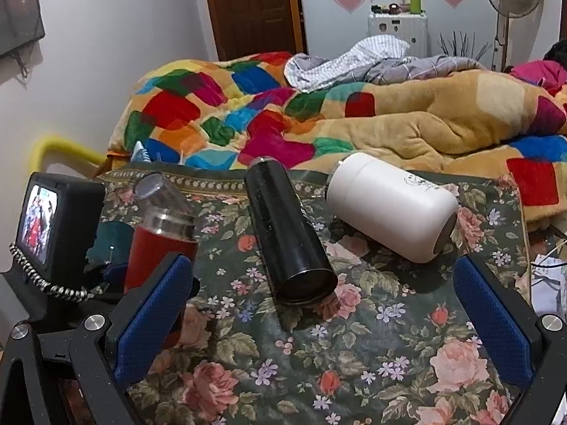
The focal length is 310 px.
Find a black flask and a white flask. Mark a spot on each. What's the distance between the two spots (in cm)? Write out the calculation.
Black flask: pixel (287, 234), depth ≈ 30.0 cm
White flask: pixel (392, 207), depth ≈ 29.6 cm
Difference across the image ≈ 10.6 cm
Depth difference = 30.0 - 29.6 = 0.4 cm
Total distance = √(difference across the image² + depth difference²) = √(10.6² + 0.4²) = 10.6 cm
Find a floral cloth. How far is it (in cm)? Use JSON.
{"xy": [309, 380], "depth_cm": 23.1}
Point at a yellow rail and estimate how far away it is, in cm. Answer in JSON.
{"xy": [63, 146], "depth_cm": 106.7}
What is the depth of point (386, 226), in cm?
30.1
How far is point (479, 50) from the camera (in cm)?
189.1
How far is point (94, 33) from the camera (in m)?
1.273
